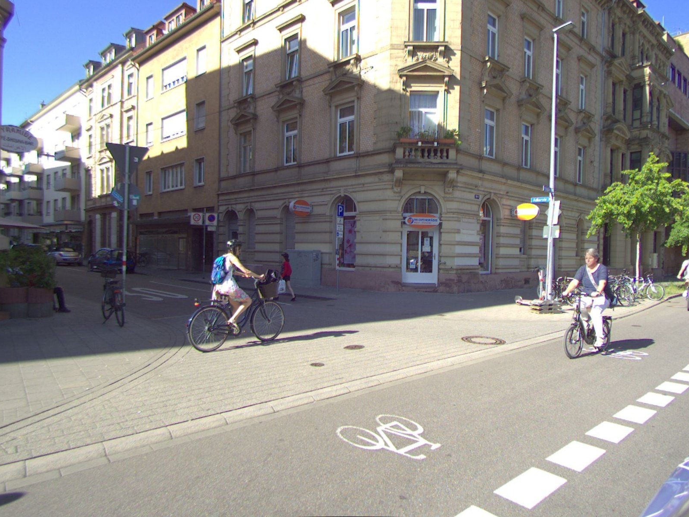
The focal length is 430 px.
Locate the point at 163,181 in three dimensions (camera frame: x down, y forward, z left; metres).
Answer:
(-4.98, 28.90, 12.18)

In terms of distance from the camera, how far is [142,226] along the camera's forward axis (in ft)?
100

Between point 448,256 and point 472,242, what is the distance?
50.4 inches

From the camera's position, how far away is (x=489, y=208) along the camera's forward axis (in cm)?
1855

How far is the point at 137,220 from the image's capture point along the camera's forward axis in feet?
90.8

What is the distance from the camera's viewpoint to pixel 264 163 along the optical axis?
21317mm

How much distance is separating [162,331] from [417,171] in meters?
10.9

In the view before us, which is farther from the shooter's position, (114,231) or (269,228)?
(114,231)

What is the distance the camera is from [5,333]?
740 centimetres

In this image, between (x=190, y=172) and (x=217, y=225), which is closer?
(x=217, y=225)

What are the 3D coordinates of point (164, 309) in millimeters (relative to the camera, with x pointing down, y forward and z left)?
(1295, 11423, 4761)

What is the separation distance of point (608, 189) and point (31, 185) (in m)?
57.8

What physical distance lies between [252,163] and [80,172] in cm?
2627

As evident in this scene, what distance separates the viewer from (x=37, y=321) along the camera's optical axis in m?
8.60

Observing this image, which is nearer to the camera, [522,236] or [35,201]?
[522,236]

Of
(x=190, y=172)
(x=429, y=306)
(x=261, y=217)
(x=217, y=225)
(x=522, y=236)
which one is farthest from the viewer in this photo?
(x=190, y=172)

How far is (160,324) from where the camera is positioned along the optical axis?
9136 mm

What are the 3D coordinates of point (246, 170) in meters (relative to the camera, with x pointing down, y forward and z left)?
(-4.45, 22.56, 5.12)

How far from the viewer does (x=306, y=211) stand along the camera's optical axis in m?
18.6

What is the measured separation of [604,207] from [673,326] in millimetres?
11907

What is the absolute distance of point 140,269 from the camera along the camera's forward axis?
27640 mm

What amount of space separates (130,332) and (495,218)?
14.9 m

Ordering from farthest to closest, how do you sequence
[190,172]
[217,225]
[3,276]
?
1. [190,172]
2. [217,225]
3. [3,276]
